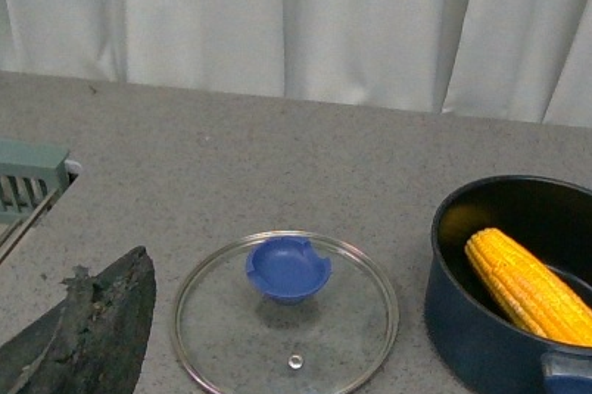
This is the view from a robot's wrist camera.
wrist cam up-down from the gripper's centerline to the corn ... 21 cm down.
wrist cam up-down from the gripper's centerline to the lid located at (264, 355) ... 26 cm down.
gripper lateral delta to the lid located at (264, 355) ... 6 cm to the left.
the lid located at (264, 355) z distance from camera ... 41 cm.
the corn left-right offset relative to the gripper ... 12 cm to the right.
end effector to the corn axial ... 22 cm.
